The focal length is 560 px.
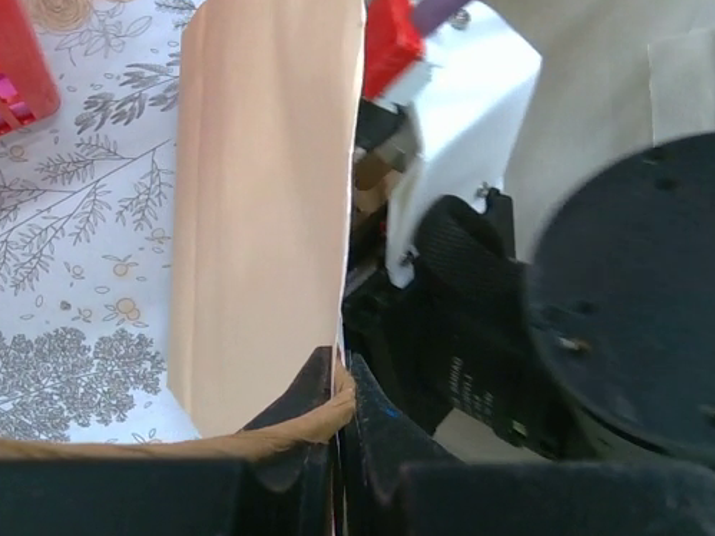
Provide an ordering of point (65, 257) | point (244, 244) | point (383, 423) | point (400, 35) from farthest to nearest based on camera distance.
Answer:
1. point (65, 257)
2. point (244, 244)
3. point (400, 35)
4. point (383, 423)

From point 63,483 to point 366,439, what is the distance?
0.06 m

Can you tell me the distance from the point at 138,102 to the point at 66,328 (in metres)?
0.16

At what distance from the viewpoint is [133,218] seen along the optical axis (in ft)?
1.21

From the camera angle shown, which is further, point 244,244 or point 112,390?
point 112,390

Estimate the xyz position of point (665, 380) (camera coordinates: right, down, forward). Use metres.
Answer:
(0.050, 0.018, 0.092)

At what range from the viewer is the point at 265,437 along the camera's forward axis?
0.278 feet

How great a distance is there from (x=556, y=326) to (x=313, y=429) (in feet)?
0.15

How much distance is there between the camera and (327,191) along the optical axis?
0.15m

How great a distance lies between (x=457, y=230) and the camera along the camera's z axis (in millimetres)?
176

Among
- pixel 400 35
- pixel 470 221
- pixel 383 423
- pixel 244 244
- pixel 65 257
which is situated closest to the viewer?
pixel 383 423

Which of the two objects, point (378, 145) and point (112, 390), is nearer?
point (378, 145)

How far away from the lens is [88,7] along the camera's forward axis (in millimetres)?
367

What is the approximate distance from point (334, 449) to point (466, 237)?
4.16 inches

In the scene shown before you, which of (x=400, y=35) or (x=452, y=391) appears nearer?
(x=400, y=35)

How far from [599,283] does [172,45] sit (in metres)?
0.36

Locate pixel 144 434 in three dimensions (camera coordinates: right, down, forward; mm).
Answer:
(-143, 112, 367)

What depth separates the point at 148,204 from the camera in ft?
1.22

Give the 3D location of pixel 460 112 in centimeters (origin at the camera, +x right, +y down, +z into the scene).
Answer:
(2.7, -4.1, 15.0)

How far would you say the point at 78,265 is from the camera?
360mm

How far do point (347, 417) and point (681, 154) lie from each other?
0.250 ft

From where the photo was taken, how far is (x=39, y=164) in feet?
1.17

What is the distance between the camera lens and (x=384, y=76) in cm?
14.6
